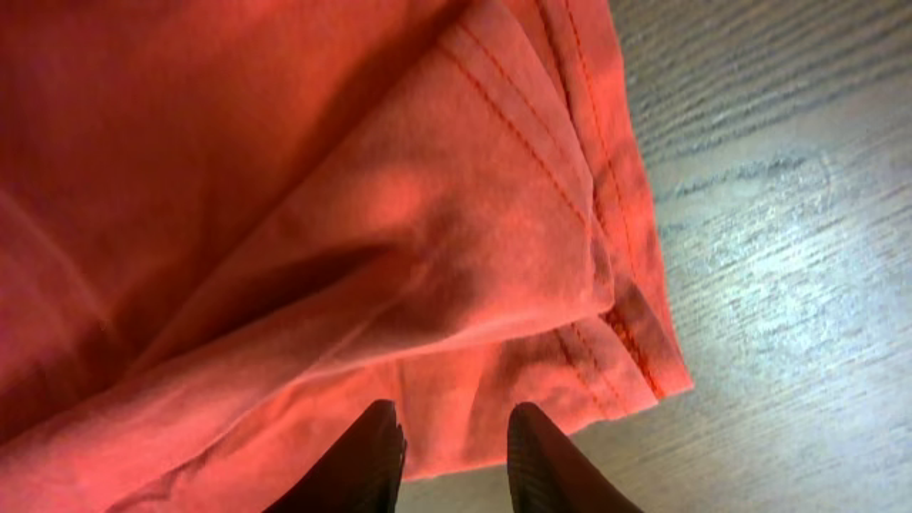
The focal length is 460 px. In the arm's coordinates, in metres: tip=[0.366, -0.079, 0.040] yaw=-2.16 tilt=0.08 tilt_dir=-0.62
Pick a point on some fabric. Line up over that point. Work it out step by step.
Fabric: pixel (328, 225)
Spot straight below the gripper: (451, 339)
Gap right in the picture ≈ -0.034 m
Gap up in the picture ≈ 0.030 m
Picture right, in the arm's axes = (cos(yaw), sin(yaw)) = (cos(-2.16), sin(-2.16)) = (-0.556, -0.831)
Picture up, in the arm's axes = (-sin(yaw), cos(yaw)) = (0.831, -0.556)
Move = gap right · picture right + gap up · picture up = -0.034 · (-0.556, -0.831) + 0.030 · (0.831, -0.556) = (0.044, 0.012) m
Target = tip + move = (0.366, -0.079) + (0.044, 0.012) = (0.410, -0.067) m
Length of the move = √(0.044² + 0.012²) = 0.046 m
Lined up before moving (within 0.02 m)? 0.046 ≥ 0.02, so no
